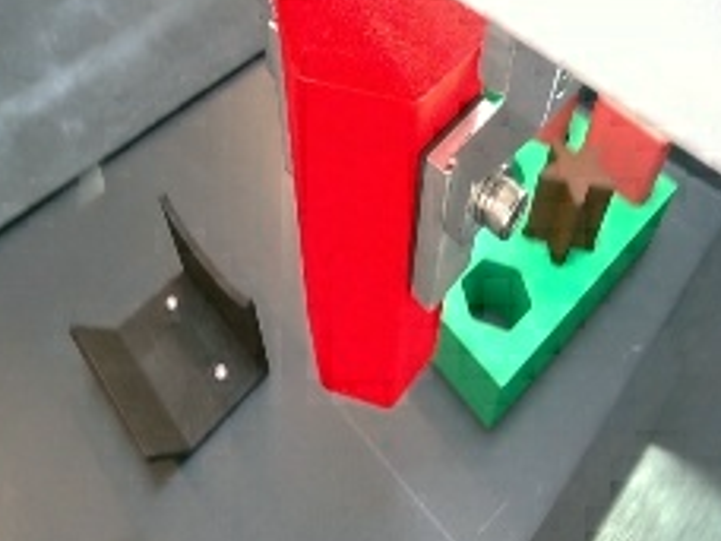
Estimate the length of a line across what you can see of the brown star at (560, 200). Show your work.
Actual span: about 5.0 cm
Opposite edges: (535, 192), (601, 214)
Span in pixels = sqrt((601 - 535)^2 + (214 - 192)^2) = 70 px
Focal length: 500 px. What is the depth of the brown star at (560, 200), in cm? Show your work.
Distance = focal length * actual span / span in pixels = 500 * 5.0 / 70 = 35.7 cm
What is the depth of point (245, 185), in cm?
51.5
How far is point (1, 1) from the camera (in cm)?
49.9
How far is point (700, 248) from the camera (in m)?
0.450
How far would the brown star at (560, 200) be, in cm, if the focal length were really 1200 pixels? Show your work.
Distance = focal length * actual span / span in pixels = 1200 * 5.0 / 70 = 85.7 cm
